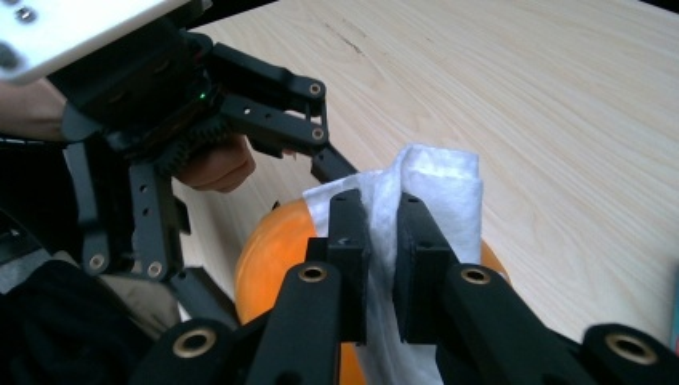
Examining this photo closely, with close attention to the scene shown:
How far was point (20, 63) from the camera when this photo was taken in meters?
0.101

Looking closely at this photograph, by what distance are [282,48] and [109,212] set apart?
34.5cm

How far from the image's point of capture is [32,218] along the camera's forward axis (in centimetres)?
39.9

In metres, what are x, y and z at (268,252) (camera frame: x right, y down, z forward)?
(-0.026, 0.022, 0.129)

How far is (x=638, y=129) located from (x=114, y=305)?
478 millimetres

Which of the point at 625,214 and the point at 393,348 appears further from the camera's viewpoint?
the point at 625,214

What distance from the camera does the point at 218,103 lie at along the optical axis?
6.28 inches

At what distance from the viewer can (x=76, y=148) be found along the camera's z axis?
143mm

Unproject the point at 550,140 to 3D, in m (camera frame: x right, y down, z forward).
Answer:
(0.181, -0.045, 0.297)

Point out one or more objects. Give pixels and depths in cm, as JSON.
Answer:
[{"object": "white wipe", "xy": [436, 193], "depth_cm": 10.7}]

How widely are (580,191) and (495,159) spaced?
65 millimetres

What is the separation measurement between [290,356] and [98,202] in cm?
12.9

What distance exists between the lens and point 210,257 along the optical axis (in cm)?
25.7

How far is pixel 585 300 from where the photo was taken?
0.698ft

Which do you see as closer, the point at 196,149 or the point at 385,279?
the point at 385,279

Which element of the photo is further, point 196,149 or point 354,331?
point 196,149

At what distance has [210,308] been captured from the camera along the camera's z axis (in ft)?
0.443

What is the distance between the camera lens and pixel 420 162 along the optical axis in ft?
0.360
